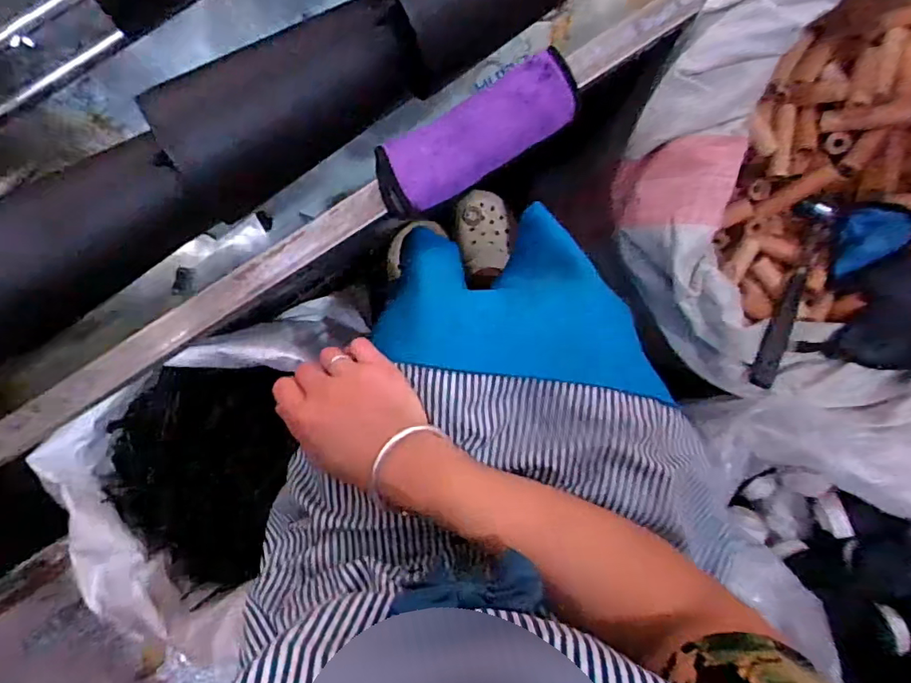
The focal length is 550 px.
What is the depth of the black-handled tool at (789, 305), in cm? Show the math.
Edge pixels: (819, 199), (756, 386)
Actual size across the line of sight ≈ 21.0 cm
Size in the image = √((819 - 756)² + (386 - 199)²) = 197 px
Depth = focal length × actual size / size in the image = 550 × 21.0 / 197 = 58.6 cm
